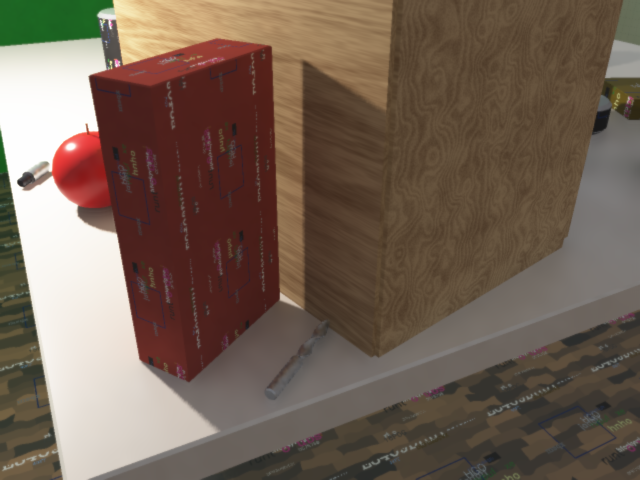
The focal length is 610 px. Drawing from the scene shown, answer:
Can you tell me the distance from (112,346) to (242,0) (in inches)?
9.01

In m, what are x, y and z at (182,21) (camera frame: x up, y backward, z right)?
(0.152, -0.428, -0.096)

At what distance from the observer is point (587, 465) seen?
1.452 m

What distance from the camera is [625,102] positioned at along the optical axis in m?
0.792

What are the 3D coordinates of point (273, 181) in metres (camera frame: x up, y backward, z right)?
(0.037, -0.388, -0.029)

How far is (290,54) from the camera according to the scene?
349mm

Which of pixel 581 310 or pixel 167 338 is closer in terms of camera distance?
pixel 167 338

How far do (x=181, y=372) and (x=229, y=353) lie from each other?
3.5 cm

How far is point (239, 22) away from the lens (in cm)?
37.7

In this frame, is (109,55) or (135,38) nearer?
(135,38)

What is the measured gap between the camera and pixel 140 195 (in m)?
0.311

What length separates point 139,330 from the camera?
0.365 metres

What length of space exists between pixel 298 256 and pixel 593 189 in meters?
0.346

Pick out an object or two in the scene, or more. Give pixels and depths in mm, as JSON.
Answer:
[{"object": "plug", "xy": [33, 173], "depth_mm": 601}]

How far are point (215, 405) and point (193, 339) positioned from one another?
39 mm

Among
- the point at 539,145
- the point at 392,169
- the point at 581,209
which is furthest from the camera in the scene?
the point at 581,209

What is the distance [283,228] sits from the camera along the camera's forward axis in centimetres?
41.4

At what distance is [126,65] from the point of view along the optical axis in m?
0.307
